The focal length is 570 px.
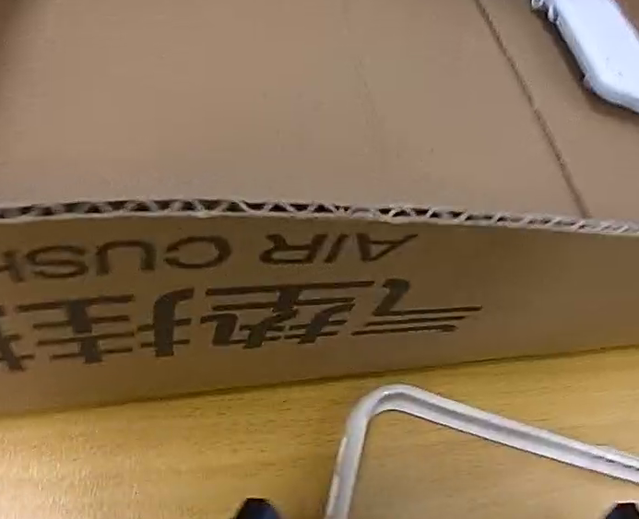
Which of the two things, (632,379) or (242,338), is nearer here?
(242,338)

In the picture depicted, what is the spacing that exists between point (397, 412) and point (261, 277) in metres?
0.08

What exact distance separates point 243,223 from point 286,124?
0.12m

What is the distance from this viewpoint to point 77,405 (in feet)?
0.43

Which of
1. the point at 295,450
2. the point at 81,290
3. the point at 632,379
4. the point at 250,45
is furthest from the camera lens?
the point at 250,45

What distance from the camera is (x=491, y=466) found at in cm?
15.1

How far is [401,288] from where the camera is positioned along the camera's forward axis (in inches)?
4.09

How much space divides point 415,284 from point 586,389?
0.11m

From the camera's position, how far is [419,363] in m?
0.15

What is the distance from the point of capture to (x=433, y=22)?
255 mm

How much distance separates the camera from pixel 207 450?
0.449ft

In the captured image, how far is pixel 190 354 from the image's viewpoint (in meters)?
0.12

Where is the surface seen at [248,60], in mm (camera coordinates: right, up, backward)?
(-29, 75, -204)

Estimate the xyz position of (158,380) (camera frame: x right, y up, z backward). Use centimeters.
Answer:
(-3.8, -2.7, -12.6)

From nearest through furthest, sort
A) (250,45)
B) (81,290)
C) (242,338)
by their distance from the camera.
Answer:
(81,290)
(242,338)
(250,45)

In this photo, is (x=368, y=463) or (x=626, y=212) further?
(x=626, y=212)

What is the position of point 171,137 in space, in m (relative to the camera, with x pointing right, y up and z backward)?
(-0.048, 0.040, -0.176)

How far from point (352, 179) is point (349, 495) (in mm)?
100

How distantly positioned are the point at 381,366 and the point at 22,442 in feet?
0.33

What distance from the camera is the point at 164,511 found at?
0.413ft

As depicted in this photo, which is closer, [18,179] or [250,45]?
[18,179]

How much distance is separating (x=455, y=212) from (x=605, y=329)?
10.0cm

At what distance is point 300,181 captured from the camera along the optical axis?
18.0cm
